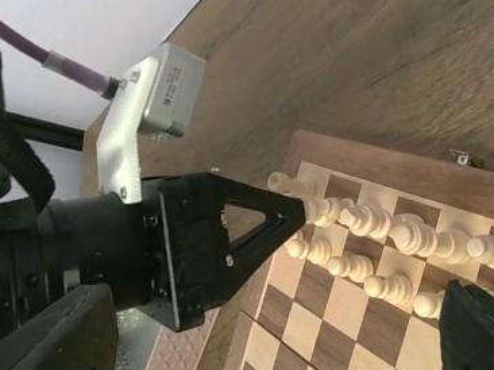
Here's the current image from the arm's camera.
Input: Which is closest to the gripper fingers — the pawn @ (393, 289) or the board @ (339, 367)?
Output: The pawn.
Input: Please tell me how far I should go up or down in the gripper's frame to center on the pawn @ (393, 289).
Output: 5.1 inches down.
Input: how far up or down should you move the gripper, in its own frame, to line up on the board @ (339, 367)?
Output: 7.5 inches down.
